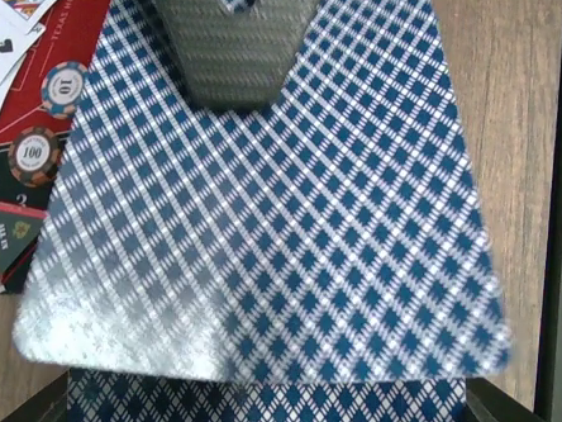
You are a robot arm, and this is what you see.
| the point at x=447, y=3 depth from viewpoint | 12.9 inches |
| distance from camera to the point at x=277, y=287 | 2.7 inches |
| distance from the striped chip at x=36, y=155 to the top card at x=272, y=209 | 12.5 inches |
| line length the point at x=270, y=213 to the point at x=277, y=287 | 0.5 inches |
| greater camera distance (the top card at x=272, y=209, the striped chip at x=36, y=155) | the striped chip |
